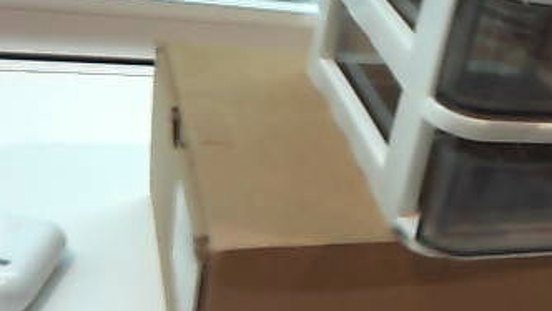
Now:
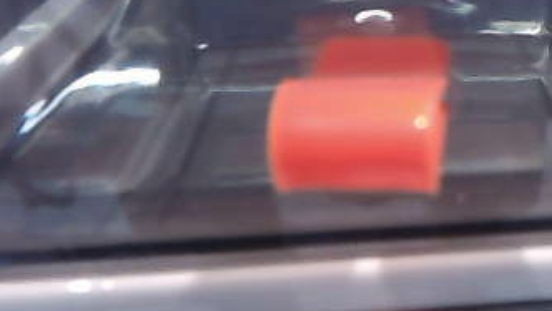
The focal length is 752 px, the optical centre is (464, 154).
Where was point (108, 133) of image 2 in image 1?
out of view
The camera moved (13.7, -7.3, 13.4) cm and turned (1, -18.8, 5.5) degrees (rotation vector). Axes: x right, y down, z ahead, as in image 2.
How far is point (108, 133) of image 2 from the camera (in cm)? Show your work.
In image 1: out of view, so can't triangulate
Estimated depth ~ 8.9 cm
